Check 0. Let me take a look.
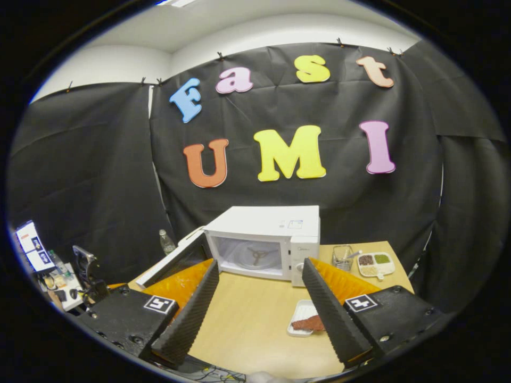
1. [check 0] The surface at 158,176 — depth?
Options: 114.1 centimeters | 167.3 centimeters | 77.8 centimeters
114.1 centimeters
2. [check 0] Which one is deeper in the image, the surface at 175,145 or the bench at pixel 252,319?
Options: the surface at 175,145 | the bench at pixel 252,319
the surface at 175,145
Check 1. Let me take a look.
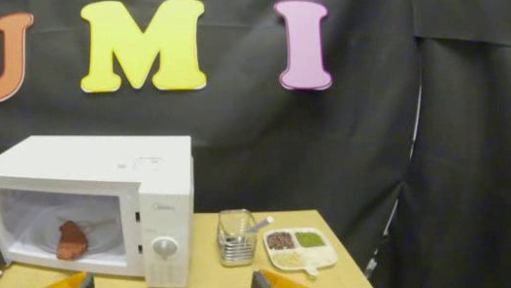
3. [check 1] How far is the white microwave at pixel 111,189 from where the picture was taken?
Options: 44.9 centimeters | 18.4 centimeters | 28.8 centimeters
44.9 centimeters
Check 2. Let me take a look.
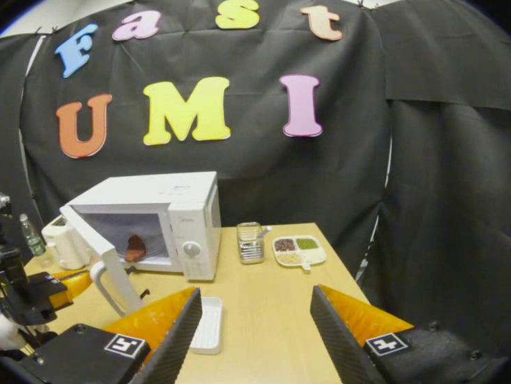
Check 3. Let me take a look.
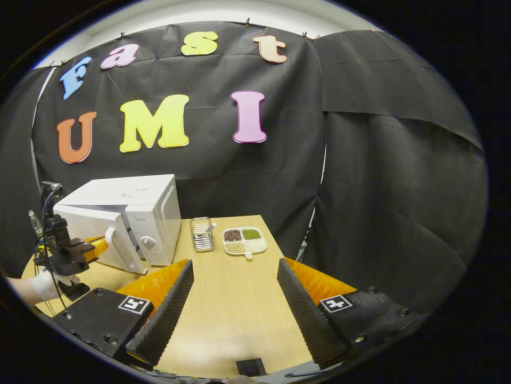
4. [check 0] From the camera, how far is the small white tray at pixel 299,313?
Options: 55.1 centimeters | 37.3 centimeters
37.3 centimeters
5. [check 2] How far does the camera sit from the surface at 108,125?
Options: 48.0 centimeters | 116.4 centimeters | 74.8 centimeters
74.8 centimeters
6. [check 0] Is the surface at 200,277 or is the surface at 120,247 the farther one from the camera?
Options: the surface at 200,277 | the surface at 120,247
the surface at 120,247
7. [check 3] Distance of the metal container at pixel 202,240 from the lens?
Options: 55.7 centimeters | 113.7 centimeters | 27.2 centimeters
55.7 centimeters
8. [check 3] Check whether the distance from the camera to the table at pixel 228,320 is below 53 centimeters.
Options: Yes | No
Yes
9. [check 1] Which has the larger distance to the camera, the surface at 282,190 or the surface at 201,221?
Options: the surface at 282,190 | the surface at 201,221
the surface at 282,190
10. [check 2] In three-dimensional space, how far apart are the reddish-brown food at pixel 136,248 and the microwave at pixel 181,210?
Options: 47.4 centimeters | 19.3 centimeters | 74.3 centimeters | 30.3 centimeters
30.3 centimeters
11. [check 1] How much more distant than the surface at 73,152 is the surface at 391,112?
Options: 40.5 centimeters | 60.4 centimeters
40.5 centimeters
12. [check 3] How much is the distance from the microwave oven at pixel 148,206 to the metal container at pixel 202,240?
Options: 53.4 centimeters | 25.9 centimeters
25.9 centimeters
